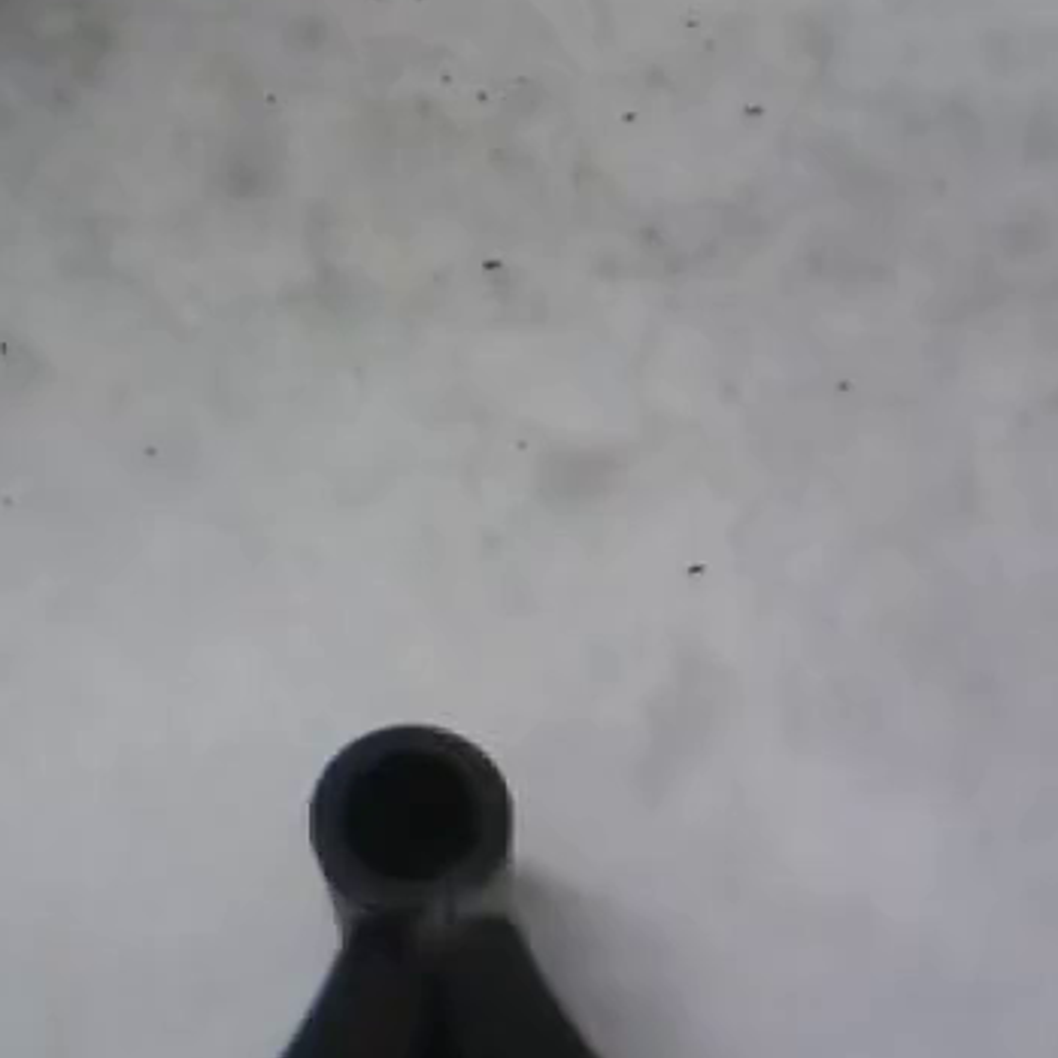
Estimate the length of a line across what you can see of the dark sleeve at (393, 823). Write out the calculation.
Actual span ≈ 1.8 cm
Edges: (313, 850), (506, 786)
Apparent span = √((506 − 313)² + (850 − 786)²) = 203 px
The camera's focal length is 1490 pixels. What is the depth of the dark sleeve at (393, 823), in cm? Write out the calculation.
Depth = focal length × actual span / apparent span = 1490 × 1.8 / 203 = 13.2 cm
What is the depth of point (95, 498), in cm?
18.2
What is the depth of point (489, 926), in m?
0.12
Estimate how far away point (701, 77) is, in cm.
21.4
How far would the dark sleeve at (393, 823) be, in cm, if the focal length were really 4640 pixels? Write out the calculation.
Depth = focal length × actual span / apparent span = 4640 × 1.8 / 203 = 41.1 cm
